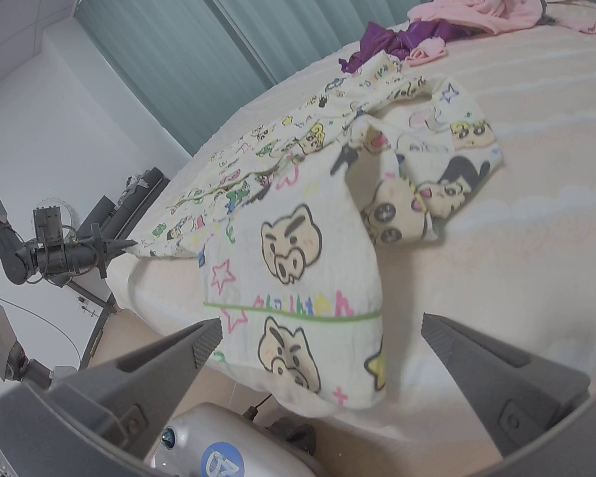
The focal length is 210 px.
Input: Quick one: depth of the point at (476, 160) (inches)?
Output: 4.0
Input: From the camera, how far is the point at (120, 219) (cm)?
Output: 185.1
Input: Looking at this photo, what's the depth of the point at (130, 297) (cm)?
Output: 35.6
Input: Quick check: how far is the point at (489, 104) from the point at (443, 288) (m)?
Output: 0.181
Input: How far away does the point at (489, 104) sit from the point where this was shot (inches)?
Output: 4.9
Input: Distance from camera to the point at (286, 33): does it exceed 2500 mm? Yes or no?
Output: no
